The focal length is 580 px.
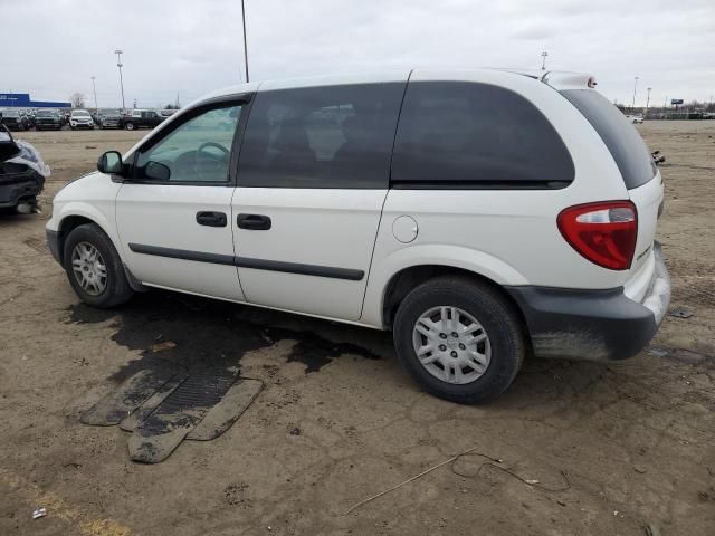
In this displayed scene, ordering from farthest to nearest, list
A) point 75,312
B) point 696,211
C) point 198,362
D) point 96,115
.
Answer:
1. point 96,115
2. point 696,211
3. point 75,312
4. point 198,362

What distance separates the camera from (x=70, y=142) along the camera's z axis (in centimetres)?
2678

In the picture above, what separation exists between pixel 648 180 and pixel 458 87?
1.15 m

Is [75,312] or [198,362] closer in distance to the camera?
[198,362]

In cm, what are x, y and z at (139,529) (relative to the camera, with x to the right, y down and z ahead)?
(-90, 108, 239)

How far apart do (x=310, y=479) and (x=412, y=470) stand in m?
0.48

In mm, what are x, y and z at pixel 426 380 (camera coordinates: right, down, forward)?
(394, 645, 3334)

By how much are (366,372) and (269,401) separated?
68 cm

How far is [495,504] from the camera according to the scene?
2.50m

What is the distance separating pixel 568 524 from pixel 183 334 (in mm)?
2963

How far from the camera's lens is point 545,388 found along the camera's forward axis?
3480 mm

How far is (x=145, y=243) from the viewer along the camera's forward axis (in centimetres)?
426

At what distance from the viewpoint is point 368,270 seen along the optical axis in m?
3.34

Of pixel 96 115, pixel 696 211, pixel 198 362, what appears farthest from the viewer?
pixel 96 115

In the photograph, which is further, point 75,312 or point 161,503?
point 75,312

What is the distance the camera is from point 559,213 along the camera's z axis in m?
2.75

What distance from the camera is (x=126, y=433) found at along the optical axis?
3064 mm

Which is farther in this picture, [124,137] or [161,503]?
[124,137]

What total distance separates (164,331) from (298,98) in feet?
6.70

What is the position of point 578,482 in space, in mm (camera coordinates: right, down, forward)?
(1001, 976, 2635)

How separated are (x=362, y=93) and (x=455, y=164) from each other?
768 mm

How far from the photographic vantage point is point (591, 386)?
138 inches

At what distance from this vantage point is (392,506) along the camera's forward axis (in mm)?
2500
